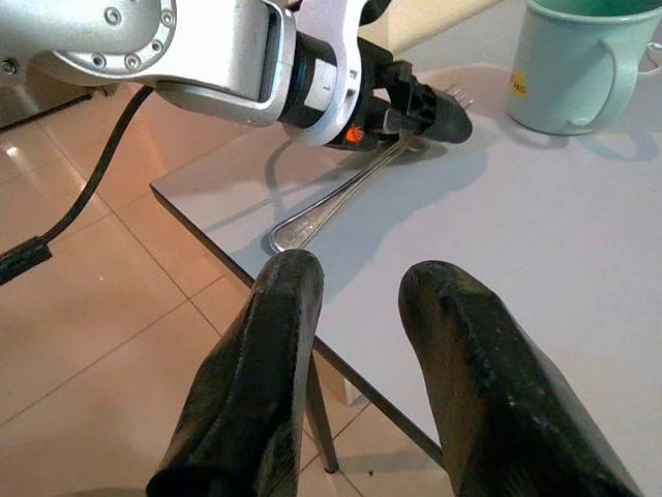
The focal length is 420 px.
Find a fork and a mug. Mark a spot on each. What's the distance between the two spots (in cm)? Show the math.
Fork: pixel (341, 198), depth ≈ 28.1 cm
Mug: pixel (569, 62), depth ≈ 26.7 cm
Offset across the image ≈ 16.9 cm
Depth offset = 28.1 - 26.7 = 1.4 cm
Distance = √(offset across the image² + depth offset²) = √(16.9² + 1.4²) = 17.0 cm
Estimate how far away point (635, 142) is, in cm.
28.9
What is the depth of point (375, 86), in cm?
24.3
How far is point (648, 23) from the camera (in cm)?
24.6
